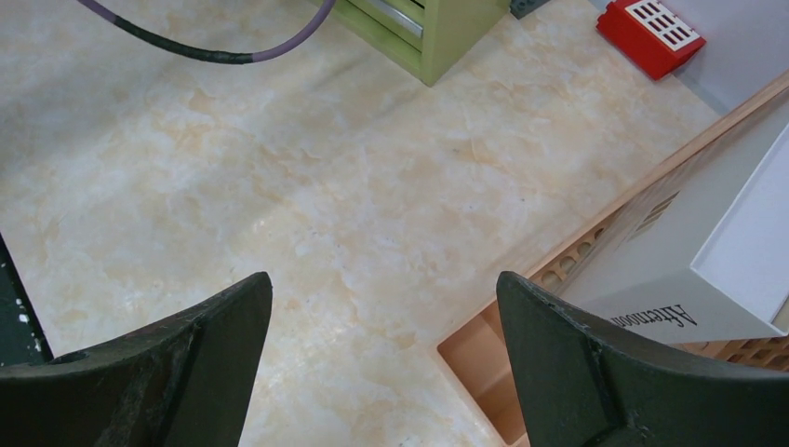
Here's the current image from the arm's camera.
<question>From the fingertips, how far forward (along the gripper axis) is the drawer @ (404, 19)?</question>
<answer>Roughly 34.5 cm ahead of the tips.</answer>
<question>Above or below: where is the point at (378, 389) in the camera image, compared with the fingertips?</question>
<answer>In the camera image, the point at (378, 389) is below the fingertips.</answer>
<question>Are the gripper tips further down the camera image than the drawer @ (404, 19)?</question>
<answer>Yes.</answer>
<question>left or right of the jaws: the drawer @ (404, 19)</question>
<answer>Right, I think.</answer>
